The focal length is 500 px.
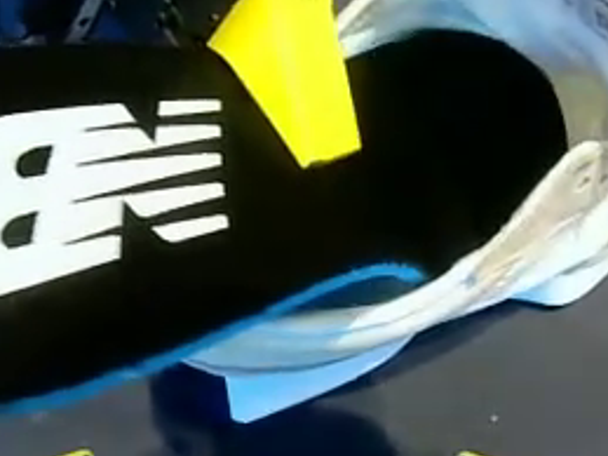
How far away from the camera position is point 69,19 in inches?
5.38

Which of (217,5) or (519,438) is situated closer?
(217,5)

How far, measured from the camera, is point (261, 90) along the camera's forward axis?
9.7 cm

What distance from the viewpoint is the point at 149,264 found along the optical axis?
0.221 feet

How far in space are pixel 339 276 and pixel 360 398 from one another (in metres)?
0.120

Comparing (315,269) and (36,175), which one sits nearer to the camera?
(36,175)

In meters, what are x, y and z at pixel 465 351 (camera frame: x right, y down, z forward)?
(0.071, 0.052, 0.201)

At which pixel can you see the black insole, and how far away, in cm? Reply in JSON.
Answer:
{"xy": [36, 208], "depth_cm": 5.9}

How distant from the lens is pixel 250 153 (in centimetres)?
9.0

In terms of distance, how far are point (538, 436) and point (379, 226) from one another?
0.150m

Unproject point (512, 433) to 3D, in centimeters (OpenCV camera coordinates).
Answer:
(9.2, 8.6, 18.7)

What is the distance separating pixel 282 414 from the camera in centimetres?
19.2

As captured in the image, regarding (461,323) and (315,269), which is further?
(461,323)

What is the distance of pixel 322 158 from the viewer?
10.0cm

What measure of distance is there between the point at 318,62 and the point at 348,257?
0.040 meters

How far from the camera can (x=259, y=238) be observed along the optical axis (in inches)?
3.27

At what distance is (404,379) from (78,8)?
0.607ft

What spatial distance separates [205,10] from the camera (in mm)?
99
